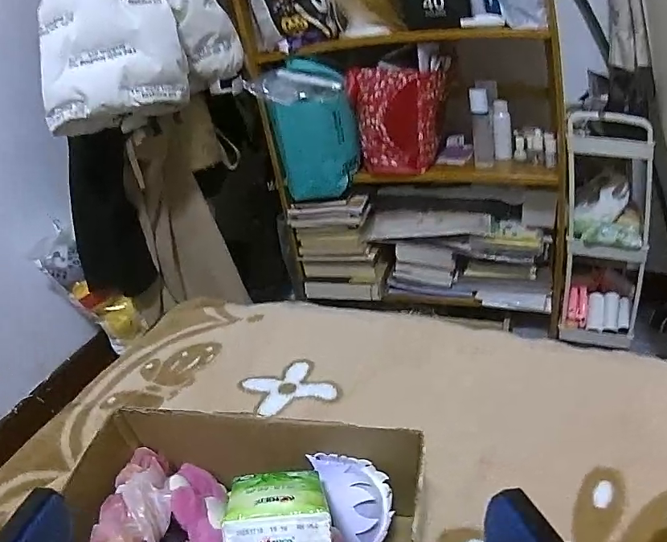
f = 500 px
<question>So how far away from us is the beige patterned carpet at <642, 445> in this picture? (Unit: inches) Number only.</question>
<answer>15.0</answer>
<question>How far is the green tissue pack at <278, 515> from where the picture was taken? (Unit: inches) Number only.</question>
<answer>8.4</answer>
<question>Is the surface at <30, 372> nearer to the camera than the surface at <300, 495>, or the other way round?</question>
<answer>surface at <300, 495></answer>
<question>Estimate, in the real 3D scene, the distance from the beige patterned carpet at <642, 445> to the green tissue pack at <278, 515>. (Unit: inches) Number only.</question>
<answer>14.3</answer>
<question>Compared with the surface at <109, 494>, is the surface at <56, 275> farther from the camera? True or false?</question>
<answer>True.</answer>
